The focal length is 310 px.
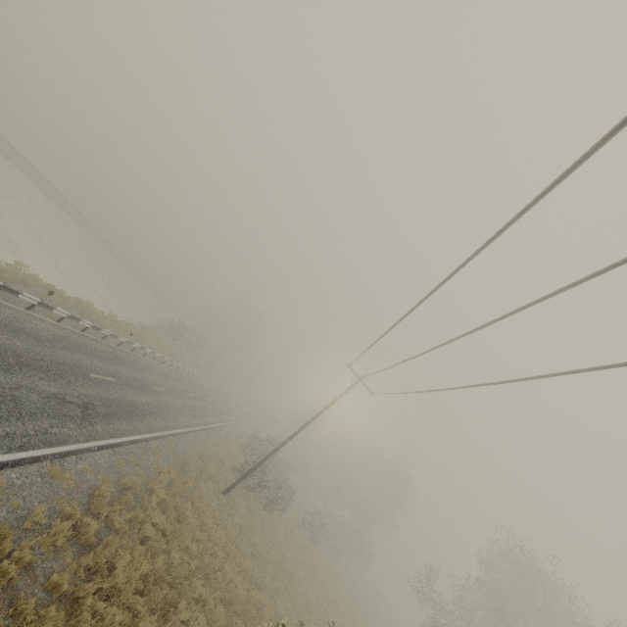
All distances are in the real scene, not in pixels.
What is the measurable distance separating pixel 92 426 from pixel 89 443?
990 millimetres

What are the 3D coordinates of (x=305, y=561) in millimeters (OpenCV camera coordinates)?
(-677, 20201, 25500)

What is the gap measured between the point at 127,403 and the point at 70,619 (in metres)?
10.7

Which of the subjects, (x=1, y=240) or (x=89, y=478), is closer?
(x=89, y=478)

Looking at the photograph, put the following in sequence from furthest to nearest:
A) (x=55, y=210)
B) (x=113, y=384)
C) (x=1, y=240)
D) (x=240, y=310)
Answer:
(x=240, y=310), (x=55, y=210), (x=1, y=240), (x=113, y=384)

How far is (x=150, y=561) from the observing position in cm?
1009

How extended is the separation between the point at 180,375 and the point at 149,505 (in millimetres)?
21980

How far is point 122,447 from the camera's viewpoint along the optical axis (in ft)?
45.0

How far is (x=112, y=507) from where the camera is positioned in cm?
1007

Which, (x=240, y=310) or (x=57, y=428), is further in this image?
(x=240, y=310)

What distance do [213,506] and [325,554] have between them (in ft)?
77.3

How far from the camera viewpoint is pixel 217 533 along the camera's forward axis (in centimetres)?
1534

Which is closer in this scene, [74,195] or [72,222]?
[72,222]

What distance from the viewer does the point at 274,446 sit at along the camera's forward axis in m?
33.3

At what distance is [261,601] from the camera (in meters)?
14.6

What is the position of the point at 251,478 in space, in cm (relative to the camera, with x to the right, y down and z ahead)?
(-502, 1333, 2531)

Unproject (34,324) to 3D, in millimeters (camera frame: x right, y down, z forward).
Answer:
(-12412, 502, 13961)

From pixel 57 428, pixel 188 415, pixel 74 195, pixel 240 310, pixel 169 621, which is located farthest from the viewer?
pixel 74 195

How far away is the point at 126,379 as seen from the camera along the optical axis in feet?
61.6

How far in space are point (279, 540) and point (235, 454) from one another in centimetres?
888
